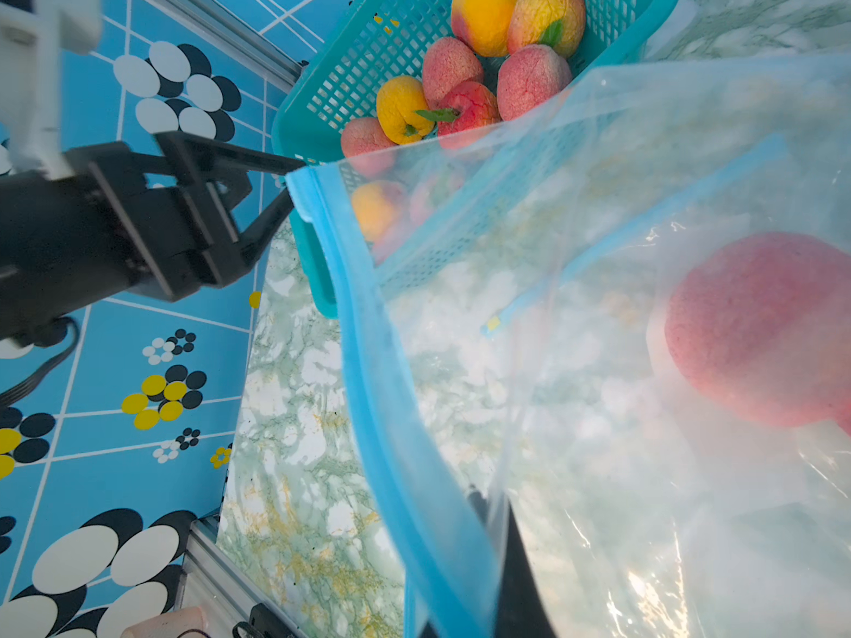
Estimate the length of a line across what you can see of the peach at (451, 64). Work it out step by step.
Actual size ≈ 5.6 cm
Edges: (422, 82), (473, 52)
Apparent size = √((473 − 422)² + (82 − 52)²) = 59 px
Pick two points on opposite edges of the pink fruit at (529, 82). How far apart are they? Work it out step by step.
Actual size ≈ 4.9 cm
Edges: (513, 54), (542, 103)
Apparent size = √((542 − 513)² + (103 − 54)²) = 57 px
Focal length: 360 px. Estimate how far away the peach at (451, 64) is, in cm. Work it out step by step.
Distance from the camera = focal length × actual size / apparent size = 360 × 5.6 / 59 = 34.2 cm
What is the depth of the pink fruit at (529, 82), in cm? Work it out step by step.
Distance from the camera = focal length × actual size / apparent size = 360 × 4.9 / 57 = 30.9 cm
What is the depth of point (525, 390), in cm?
32.7
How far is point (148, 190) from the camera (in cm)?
15.9
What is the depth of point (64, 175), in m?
0.15
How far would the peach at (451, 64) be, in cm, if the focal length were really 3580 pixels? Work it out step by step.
Distance from the camera = focal length × actual size / apparent size = 3580 × 5.6 / 59 = 339.8 cm
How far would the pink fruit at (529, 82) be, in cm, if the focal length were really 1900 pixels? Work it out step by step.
Distance from the camera = focal length × actual size / apparent size = 1900 × 4.9 / 57 = 163.3 cm
